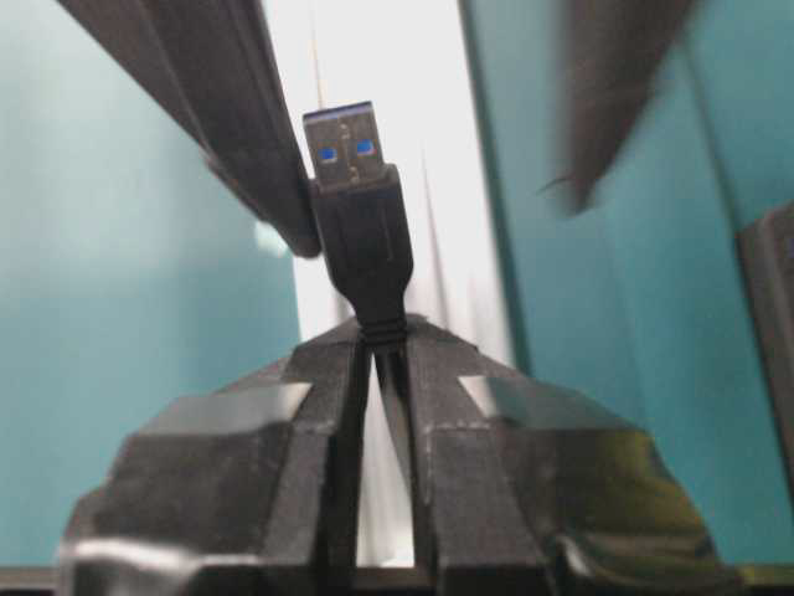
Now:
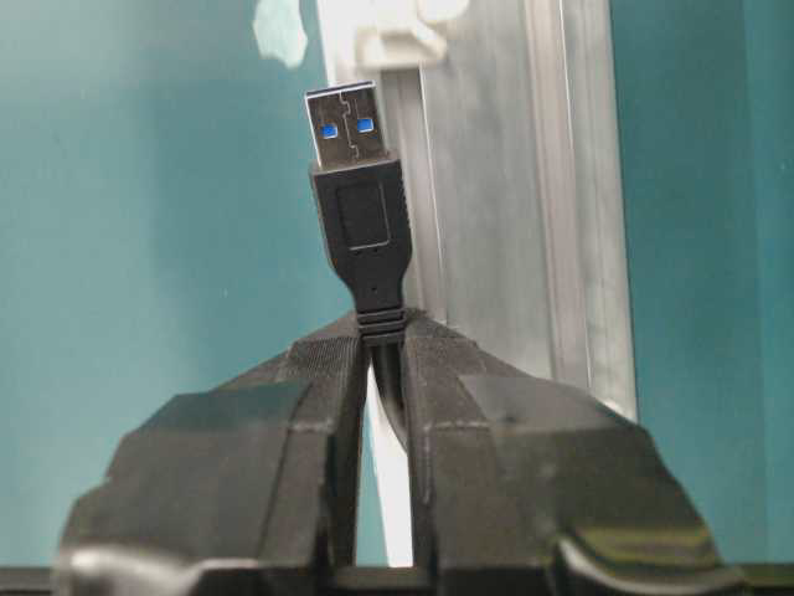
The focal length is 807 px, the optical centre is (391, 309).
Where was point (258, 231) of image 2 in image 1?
[246, 369]
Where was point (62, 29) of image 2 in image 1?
[127, 233]
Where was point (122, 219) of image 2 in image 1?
[149, 359]
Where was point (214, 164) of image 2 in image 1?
[218, 321]
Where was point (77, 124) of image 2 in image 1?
[127, 294]
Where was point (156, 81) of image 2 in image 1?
[185, 266]
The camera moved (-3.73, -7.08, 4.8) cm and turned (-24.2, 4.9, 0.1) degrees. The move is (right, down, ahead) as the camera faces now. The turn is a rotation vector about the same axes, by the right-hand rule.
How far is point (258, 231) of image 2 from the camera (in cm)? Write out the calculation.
Match in image 1: (246, 369)
Lens distortion: small
Without the rotation = (246, 369) rotated by (24.2, -4.9, -0.1) degrees = (161, 14)
Parallax in y = 14 - 231 = -217 px
Pixels from centre = 14 - 309 = -295 px
Depth = (focal length · move down - pixels from centre · move ahead) / parallax = (807 · (-7.08) - (-295) · 4.8) / (-217) = (-5713.56 - (-1416)) / (-217) = -4297.56 / (-217) = 19.8 cm
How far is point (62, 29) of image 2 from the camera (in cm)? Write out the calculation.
Match in image 1: (127, 233)
Lens distortion: small
Without the rotation = (127, 233) rotated by (24.2, -4.9, -0.1) degrees = (1, -159)
Parallax in y = -159 - 29 = -188 px
Pixels from centre = -159 - 309 = -468 px
Depth = (focal length · move down - pixels from centre · move ahead) / parallax = (807 · (-7.08) - (-468) · 4.8) / (-188) = (-5713.56 - (-2246.4)) / (-188) = -3467.16 / (-188) = 18.4 cm
